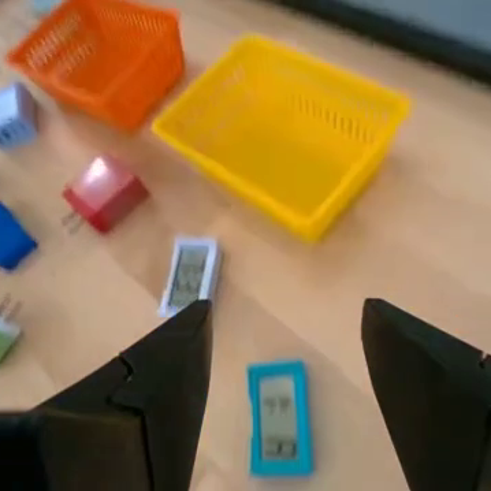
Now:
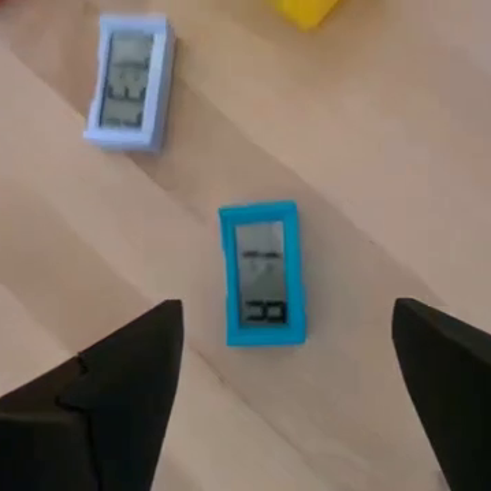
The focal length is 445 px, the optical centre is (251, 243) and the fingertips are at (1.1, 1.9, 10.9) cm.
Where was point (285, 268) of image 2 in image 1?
[295, 412]
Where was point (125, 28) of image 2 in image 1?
[189, 244]
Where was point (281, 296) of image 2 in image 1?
[292, 435]
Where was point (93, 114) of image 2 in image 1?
[164, 299]
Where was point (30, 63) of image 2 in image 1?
[126, 268]
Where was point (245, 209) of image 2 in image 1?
[266, 365]
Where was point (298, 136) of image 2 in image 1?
[306, 313]
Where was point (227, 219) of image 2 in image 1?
[253, 372]
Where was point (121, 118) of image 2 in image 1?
[184, 300]
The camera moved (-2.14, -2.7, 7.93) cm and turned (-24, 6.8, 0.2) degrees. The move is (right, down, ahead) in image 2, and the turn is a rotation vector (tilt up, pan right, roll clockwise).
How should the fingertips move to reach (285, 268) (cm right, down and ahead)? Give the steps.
Same point in image 1: (295, 412)
Lens distortion: small
Corrected for the turn = (295, 412) rotated by (24, -6.8, -0.2) degrees = (240, 218)
Disparity in y = 218 - 268 = -50 px
Pixels from centre = 218 - 243 = -25 px
Depth = (focal length · move down - pixels from centre · move ahead) / disparity = (445 · (-2.7) - (-25) · 7.93) / (-50) = (-1201.5 - (-198.25)) / (-50) = -1003.25 / (-50) = 20.1 cm
Right of the camera = (x - centre x) · depth / focal length = (285 - 251) · 20.1 / 445 = 1.5 cm
Down from the camera = (y - centre y) · depth / focal length = (268 - 243) · 20.1 / 445 = 1.1 cm
Offset = (right, down, depth) - fingertips = (1.5, 1.1, 20.1) - (1.1, 1.9, 10.9) = (0.4, -0.8, 9.2) cm
Between the fingers? no
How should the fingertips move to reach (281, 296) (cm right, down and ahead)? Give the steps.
Same point in image 1: (292, 435)
Lens distortion: small
Corrected for the turn = (292, 435) rotated by (24, -6.8, -0.2) degrees = (237, 237)
Disparity in y = 237 - 296 = -59 px
Pixels from centre = 237 - 243 = -6 px
Depth = (focal length · move down - pixels from centre · move ahead) / disparity = (445 · (-2.7) - (-6) · 7.93) / (-59) = (-1201.5 - (-47.58)) / (-59) = -1153.92 / (-59) = 19.6 cm
Right of the camera = (x - centre x) · depth / focal length = (281 - 251) · 19.6 / 445 = 1.3 cm
Down from the camera = (y - centre y) · depth / focal length = (296 - 243) · 19.6 / 445 = 2.3 cm
Offset = (right, down, depth) - fingertips = (1.3, 2.3, 19.6) - (1.1, 1.9, 10.9) = (0.2, 0.4, 8.7) cm
Between the fingers? no
